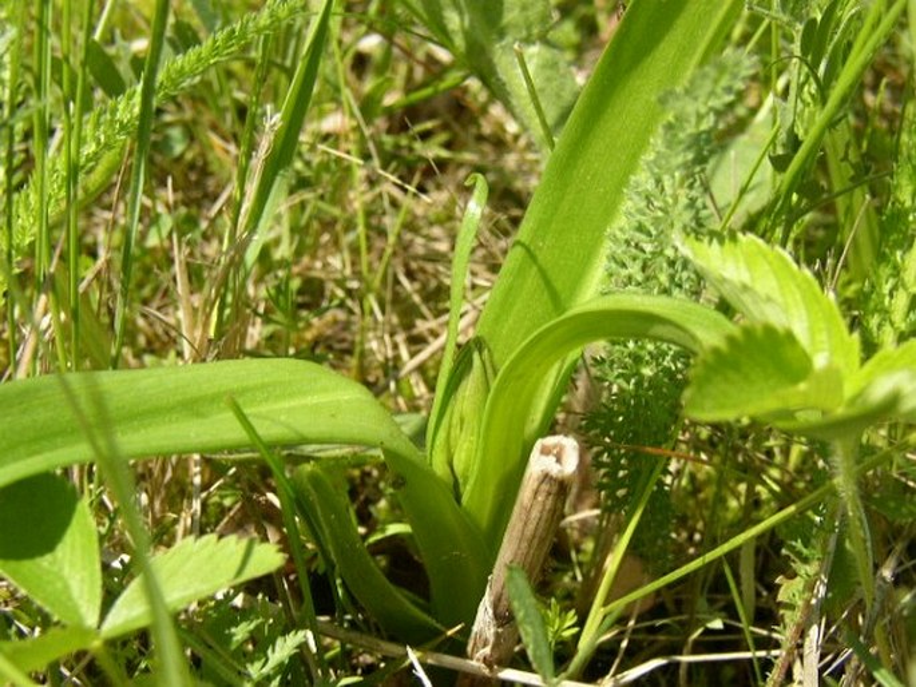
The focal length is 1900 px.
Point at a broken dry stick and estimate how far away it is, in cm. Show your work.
Pixel: (524, 545)
Edges: (482, 660), (562, 436)
Size in the image = sqrt((562 - 482)^2 + (660 - 436)^2) = 238 px
Actual size ≈ 4.2 cm
Distance = focal length * actual size / size in the image = 1900 * 4.2 / 238 = 33.5 cm
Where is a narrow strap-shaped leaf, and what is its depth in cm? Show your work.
Pixel: (456, 297)
Edges: (429, 444), (478, 174)
Size in the image = sqrt((478 - 429)^2 + (444 - 174)^2) = 274 px
Actual size ≈ 5.0 cm
Distance = focal length * actual size / size in the image = 1900 * 5.0 / 274 = 34.7 cm
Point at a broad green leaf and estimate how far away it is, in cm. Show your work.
Pixel: (539, 364)
Edges: (464, 495), (665, 297)
Size in the image = sqrt((665 - 464)^2 + (495 - 297)^2) = 282 px
Actual size ≈ 4.9 cm
Distance = focal length * actual size / size in the image = 1900 * 4.9 / 282 = 33.0 cm
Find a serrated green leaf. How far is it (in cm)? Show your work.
Pixel: (191, 578)
Edges: (102, 623), (272, 544)
Size in the image = sqrt((272 - 102)^2 + (623 - 544)^2) = 187 px
Actual size ≈ 2.9 cm
Distance = focal length * actual size / size in the image = 1900 * 2.9 / 187 = 29.5 cm
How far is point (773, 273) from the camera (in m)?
0.293
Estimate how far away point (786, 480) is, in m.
0.416
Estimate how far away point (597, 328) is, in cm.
31.5
